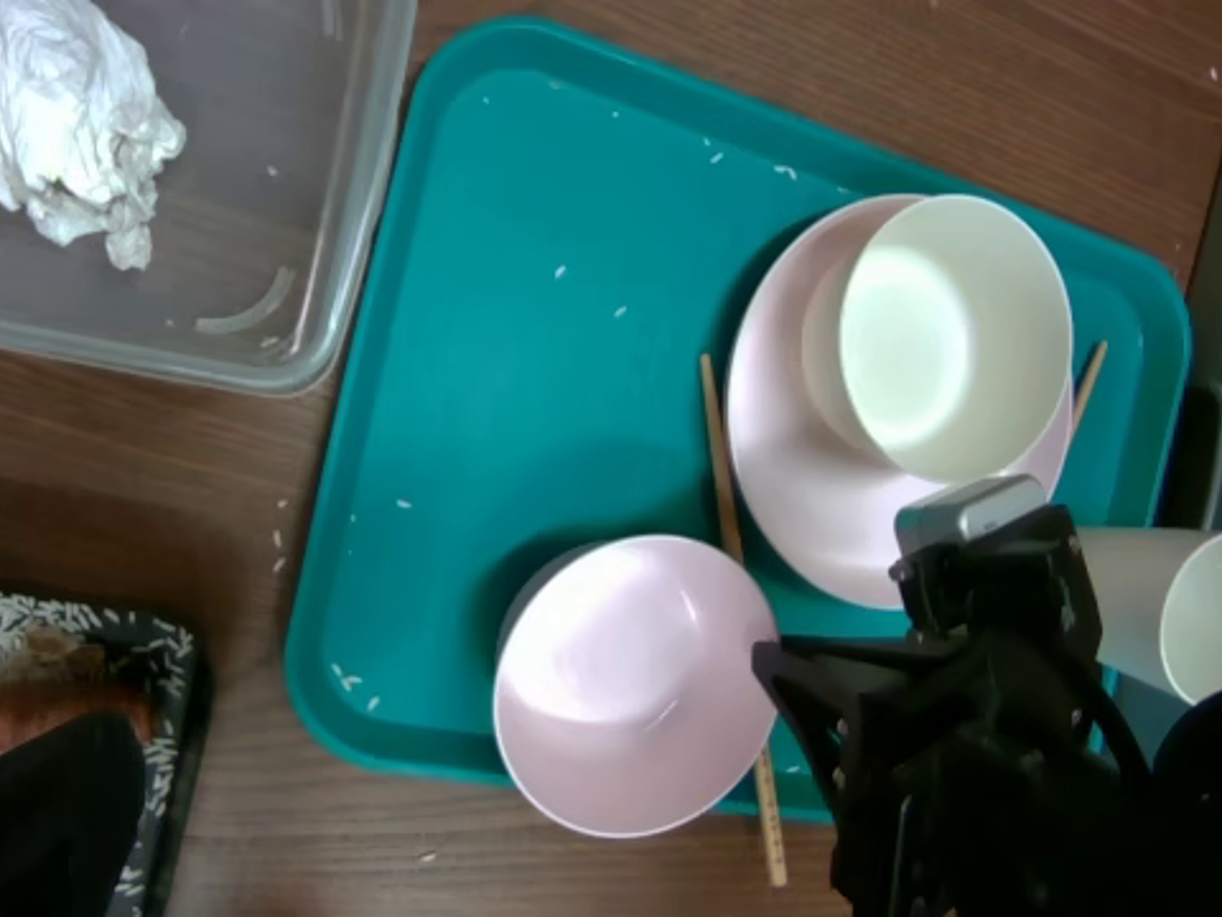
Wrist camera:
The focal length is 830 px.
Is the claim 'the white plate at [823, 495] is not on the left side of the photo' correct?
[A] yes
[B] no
[A]
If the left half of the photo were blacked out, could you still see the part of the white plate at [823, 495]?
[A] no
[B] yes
[B]
